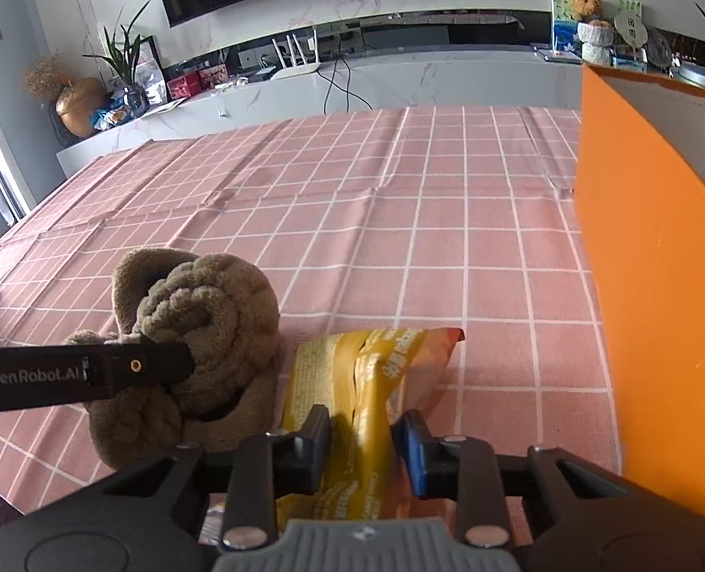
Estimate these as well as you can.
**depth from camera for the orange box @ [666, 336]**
Close to 11.4cm.

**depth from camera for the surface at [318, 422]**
Close to 11.0cm.

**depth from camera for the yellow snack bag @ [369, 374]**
Close to 13.3cm.

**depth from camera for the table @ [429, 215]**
Close to 31.8cm.

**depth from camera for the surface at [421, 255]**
Close to 28.0cm.

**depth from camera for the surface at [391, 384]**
Close to 13.2cm.

